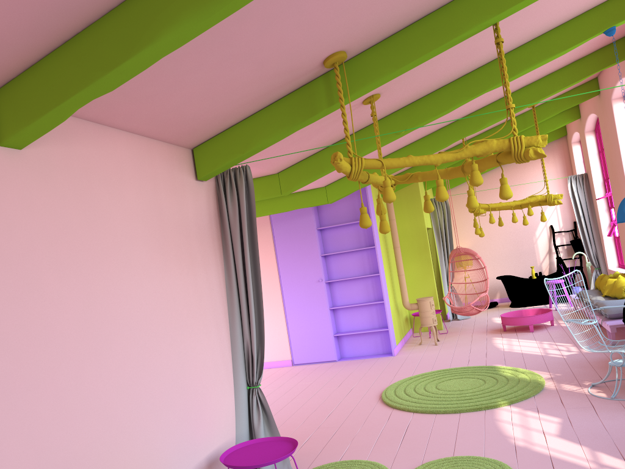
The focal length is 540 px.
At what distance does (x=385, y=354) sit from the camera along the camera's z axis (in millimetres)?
9323

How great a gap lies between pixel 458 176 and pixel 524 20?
65.5 inches

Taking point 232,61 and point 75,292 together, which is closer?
point 75,292

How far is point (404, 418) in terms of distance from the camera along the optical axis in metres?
5.75

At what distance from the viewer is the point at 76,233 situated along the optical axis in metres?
3.27

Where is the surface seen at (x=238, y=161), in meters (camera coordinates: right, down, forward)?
(-0.64, -0.69, 4.72)

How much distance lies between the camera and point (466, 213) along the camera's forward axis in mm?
13945

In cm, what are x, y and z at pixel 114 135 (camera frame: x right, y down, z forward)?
(-138, -73, 377)

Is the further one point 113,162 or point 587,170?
point 587,170

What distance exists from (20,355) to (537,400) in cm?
493

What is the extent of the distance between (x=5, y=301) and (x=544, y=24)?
17.6 ft

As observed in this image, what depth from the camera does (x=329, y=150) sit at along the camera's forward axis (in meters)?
6.45

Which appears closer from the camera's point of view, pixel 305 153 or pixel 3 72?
pixel 3 72

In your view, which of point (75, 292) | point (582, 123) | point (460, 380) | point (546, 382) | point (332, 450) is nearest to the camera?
point (75, 292)

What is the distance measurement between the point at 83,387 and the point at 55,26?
195cm

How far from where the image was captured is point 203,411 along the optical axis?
14.0 ft

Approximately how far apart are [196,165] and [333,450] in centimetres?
293

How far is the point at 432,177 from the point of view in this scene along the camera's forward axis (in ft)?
16.5

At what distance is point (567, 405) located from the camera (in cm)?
533

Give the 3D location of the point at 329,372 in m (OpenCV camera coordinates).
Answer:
(0.27, 2.10, 8.65)

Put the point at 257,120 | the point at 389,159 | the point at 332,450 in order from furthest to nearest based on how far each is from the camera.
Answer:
the point at 332,450 > the point at 257,120 > the point at 389,159

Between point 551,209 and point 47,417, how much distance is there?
1286 cm

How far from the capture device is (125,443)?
11.1ft
